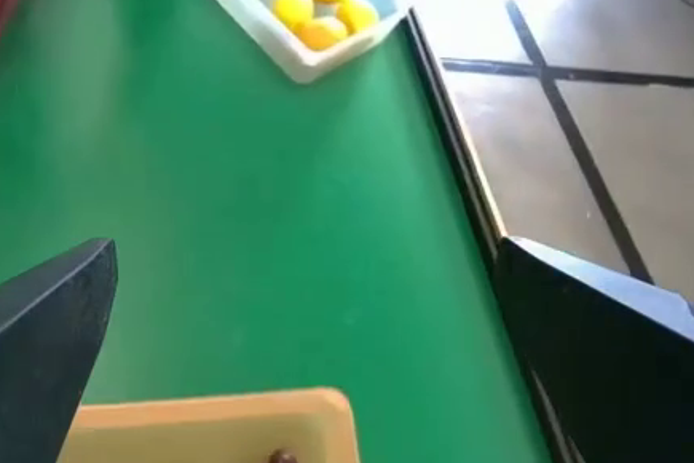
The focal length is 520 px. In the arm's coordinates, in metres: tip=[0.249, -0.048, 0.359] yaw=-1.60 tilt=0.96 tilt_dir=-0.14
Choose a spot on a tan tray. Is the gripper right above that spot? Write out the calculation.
Tan tray: at (197, 433)
Spot straight below the gripper: (217, 459)
Error right in the image ~ -0.019 m
Error up in the image ~ 0.017 m
Image right, in the arm's axes = (cos(yaw), sin(yaw)) = (cos(-1.60), sin(-1.60)) = (-0.029, -1.000)
Image up, in the arm's axes = (-sin(yaw), cos(yaw)) = (1.000, -0.029)
Move = error right * image right + error up * image up = -0.019 * (-0.029, -1.000) + 0.017 * (1.000, -0.029) = (0.018, 0.019) m
New position = tip + move = (0.249, -0.048) + (0.018, 0.019) = (0.267, -0.029) m
Distance to move = sqrt(0.018**2 + 0.019**2) = 0.026 m
Lined up (within 0.02 m)? 0.026 >= 0.02, so no
